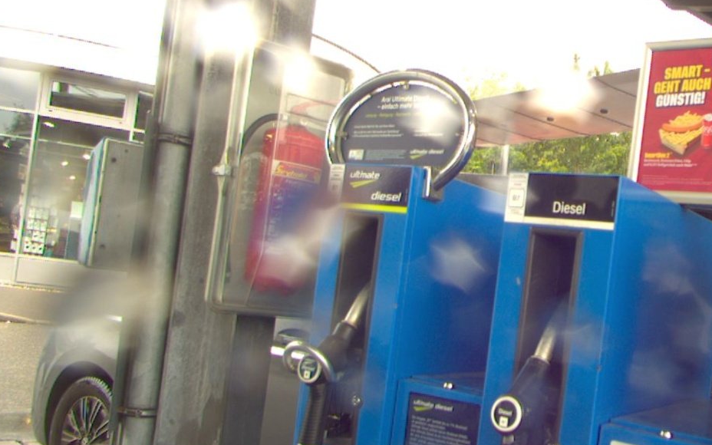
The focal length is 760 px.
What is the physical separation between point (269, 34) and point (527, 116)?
1299cm

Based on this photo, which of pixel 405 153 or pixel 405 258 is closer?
pixel 405 153

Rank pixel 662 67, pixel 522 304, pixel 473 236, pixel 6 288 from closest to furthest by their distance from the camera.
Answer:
1. pixel 662 67
2. pixel 473 236
3. pixel 522 304
4. pixel 6 288

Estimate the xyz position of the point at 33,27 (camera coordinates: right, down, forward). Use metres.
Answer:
(-5.24, -3.10, 14.25)

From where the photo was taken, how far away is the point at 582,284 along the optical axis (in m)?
1.23

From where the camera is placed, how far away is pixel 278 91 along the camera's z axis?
78.8 inches

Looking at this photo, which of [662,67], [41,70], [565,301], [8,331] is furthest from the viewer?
[41,70]

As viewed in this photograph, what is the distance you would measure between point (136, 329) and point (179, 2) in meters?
2.19

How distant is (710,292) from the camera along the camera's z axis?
138cm

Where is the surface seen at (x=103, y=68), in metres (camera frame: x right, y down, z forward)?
(-4.20, -2.51, 14.32)

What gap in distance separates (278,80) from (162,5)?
50cm

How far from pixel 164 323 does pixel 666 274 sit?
3.06 meters

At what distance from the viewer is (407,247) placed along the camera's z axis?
1488 millimetres

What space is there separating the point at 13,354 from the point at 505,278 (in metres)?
8.12

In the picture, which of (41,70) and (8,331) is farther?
(41,70)

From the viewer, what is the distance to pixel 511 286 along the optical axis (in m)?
1.59

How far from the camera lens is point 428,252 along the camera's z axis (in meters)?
1.36

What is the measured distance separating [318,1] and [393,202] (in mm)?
868

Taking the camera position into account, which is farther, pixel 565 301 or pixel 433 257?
pixel 565 301

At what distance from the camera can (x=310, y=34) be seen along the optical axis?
2090 millimetres

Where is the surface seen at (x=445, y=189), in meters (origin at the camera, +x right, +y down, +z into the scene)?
(0.16, -0.06, 1.35)

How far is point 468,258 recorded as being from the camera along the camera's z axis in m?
1.51

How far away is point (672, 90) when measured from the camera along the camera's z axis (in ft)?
4.01
